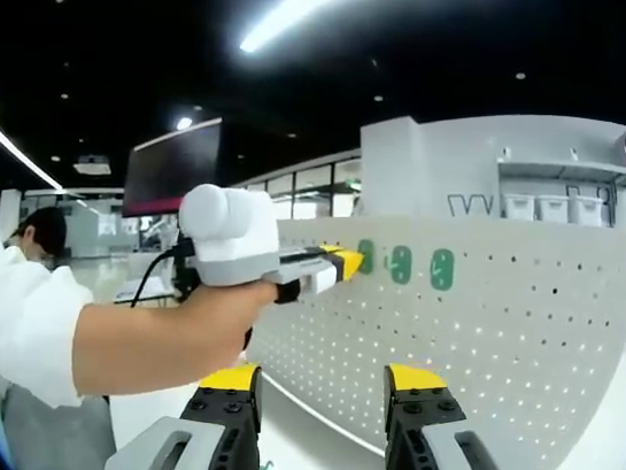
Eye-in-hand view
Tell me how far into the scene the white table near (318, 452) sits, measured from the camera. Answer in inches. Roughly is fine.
11 in
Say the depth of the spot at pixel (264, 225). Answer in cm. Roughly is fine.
18 cm
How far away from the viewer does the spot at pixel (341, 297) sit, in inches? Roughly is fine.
13 in
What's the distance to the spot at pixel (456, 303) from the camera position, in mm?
218 mm
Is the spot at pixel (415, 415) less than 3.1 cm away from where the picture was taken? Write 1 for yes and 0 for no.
0
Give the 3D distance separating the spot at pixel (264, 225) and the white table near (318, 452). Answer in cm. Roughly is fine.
37 cm
